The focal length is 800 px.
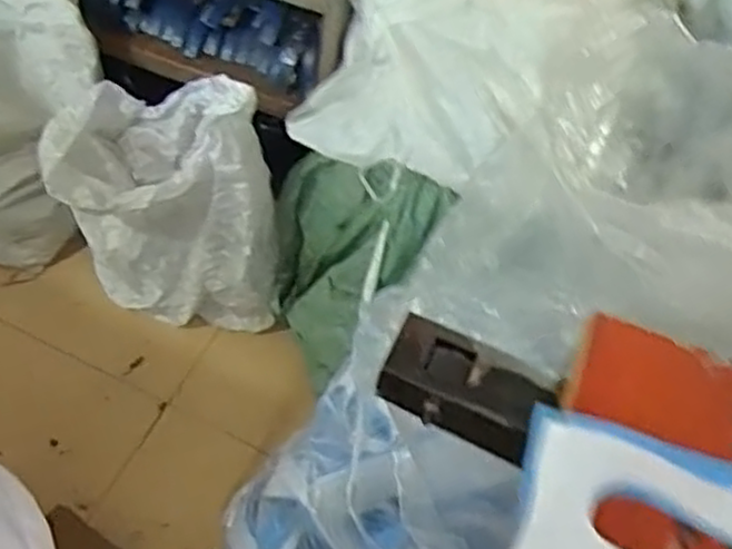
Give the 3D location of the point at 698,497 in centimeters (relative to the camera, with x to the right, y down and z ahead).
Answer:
(21.0, 14.1, 54.5)

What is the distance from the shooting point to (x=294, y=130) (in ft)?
4.44

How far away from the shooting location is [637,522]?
0.54m

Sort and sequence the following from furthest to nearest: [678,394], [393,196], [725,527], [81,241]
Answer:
[81,241], [393,196], [678,394], [725,527]

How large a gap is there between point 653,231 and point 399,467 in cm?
42.6

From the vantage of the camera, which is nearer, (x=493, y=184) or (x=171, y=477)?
(x=493, y=184)

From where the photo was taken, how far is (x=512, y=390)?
2.134 feet

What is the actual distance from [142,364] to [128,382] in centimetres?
4.9

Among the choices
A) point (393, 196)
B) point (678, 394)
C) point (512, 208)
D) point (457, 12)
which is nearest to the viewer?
point (678, 394)

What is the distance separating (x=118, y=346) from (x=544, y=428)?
4.371ft

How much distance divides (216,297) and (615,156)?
3.049 feet

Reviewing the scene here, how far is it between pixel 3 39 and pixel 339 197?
0.82m

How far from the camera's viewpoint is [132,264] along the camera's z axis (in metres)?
1.71

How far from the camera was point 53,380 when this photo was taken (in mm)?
1639

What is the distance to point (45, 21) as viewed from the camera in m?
1.58

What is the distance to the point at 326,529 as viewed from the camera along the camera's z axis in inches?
42.09

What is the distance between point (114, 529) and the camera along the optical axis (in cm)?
152.5

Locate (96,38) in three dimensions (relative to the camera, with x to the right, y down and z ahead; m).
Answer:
(-0.610, -0.534, 1.729)

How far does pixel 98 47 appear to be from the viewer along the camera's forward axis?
1.71 m

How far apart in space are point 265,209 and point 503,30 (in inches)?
23.68

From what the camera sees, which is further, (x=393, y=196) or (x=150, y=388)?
(x=150, y=388)

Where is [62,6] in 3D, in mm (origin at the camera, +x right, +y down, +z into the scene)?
(-630, -557, 1577)

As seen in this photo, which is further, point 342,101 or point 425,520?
point 342,101
